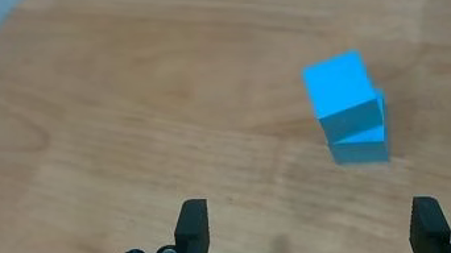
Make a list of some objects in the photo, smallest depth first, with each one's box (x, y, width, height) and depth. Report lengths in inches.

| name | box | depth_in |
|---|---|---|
| blue cube | [302, 50, 80, 92] | 9.8 |
| blue cube | [330, 90, 60, 75] | 10.7 |

